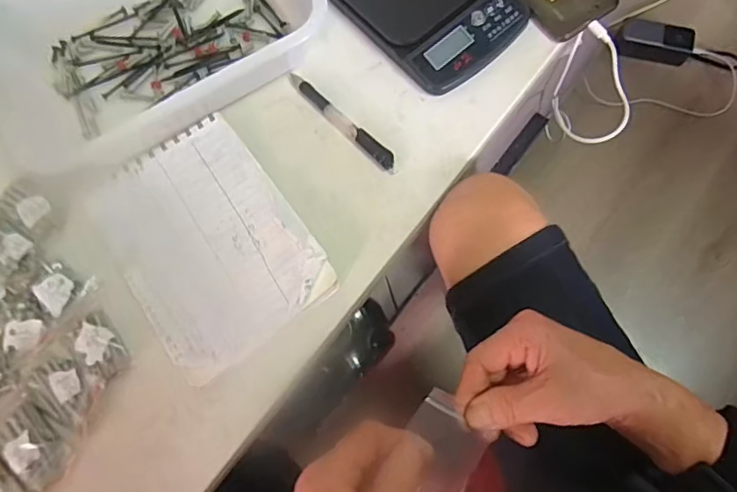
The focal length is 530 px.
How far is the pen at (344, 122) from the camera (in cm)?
49.5
